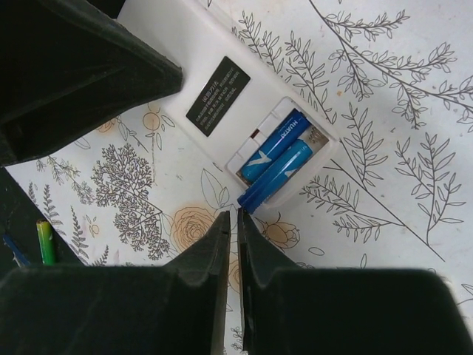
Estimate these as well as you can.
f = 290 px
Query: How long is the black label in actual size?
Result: 36mm.
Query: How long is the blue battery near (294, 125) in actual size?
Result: 42mm.
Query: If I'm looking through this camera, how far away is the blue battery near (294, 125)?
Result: 136mm.
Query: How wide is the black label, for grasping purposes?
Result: 16mm.
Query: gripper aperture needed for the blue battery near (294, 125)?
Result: 10mm.
